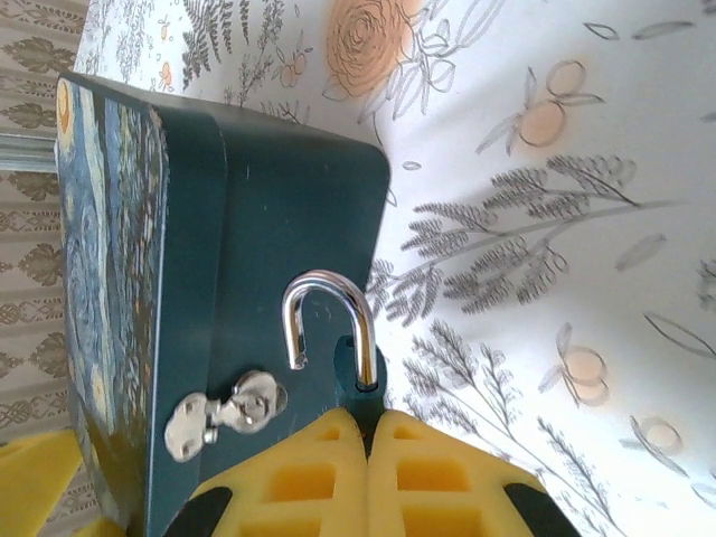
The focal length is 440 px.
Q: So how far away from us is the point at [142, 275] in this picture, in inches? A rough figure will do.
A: 4 in
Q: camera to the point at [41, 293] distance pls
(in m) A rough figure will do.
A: 0.66 m
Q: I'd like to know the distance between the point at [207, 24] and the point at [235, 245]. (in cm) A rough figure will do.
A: 19 cm
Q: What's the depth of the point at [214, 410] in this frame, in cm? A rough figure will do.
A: 13 cm
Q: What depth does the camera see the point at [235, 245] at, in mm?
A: 113 mm
